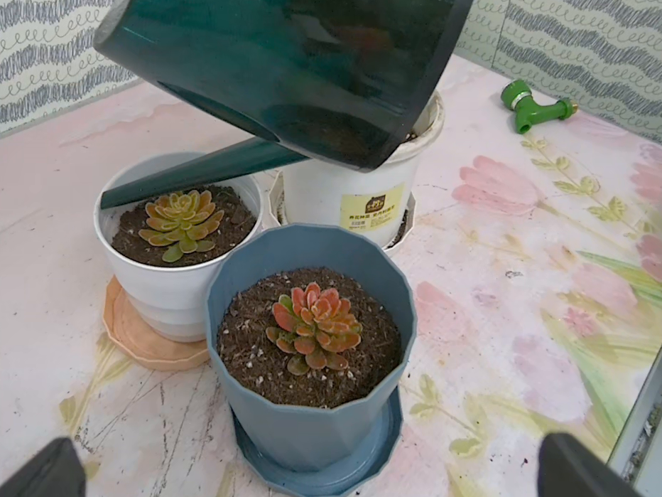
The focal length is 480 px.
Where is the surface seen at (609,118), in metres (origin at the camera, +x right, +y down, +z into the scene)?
(0.456, -0.204, 0.788)

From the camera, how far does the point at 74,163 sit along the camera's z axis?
0.574 metres

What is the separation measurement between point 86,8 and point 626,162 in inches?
29.86

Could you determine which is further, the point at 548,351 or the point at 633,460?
the point at 548,351

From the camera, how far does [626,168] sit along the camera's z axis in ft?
2.100

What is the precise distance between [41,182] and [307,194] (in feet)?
1.111

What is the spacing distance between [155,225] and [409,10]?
255 mm

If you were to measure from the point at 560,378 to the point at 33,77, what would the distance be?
2.325ft

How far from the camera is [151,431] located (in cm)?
38.5

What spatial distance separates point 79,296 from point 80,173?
0.181 meters

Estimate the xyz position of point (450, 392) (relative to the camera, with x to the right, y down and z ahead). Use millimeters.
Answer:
(100, 111, 427)

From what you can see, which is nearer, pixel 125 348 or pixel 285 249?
pixel 285 249

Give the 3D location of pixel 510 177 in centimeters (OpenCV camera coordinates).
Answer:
(22.8, -8.9, 61.7)

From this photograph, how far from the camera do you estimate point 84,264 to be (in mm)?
480

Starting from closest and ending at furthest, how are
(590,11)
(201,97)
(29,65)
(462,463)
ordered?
(201,97) → (462,463) → (29,65) → (590,11)

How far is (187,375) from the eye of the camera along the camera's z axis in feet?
1.362

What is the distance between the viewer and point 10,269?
0.469 m

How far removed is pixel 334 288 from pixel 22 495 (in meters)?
0.293

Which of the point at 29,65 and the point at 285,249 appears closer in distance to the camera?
the point at 285,249

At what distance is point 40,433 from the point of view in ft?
1.239

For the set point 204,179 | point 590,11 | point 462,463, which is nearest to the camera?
point 204,179

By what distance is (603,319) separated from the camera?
0.487 metres

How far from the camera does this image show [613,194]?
0.605 meters
